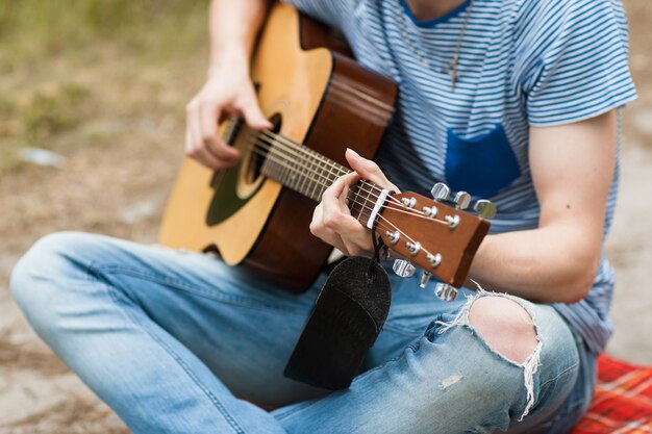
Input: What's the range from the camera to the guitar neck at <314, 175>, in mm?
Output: 2458 mm
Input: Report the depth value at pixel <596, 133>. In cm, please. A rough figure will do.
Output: 230 cm
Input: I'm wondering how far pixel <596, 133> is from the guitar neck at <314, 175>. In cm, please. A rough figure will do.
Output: 51 cm
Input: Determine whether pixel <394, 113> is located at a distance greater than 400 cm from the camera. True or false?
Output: false
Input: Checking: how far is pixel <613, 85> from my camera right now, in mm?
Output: 2291 mm
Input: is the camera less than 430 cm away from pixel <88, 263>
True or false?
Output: true
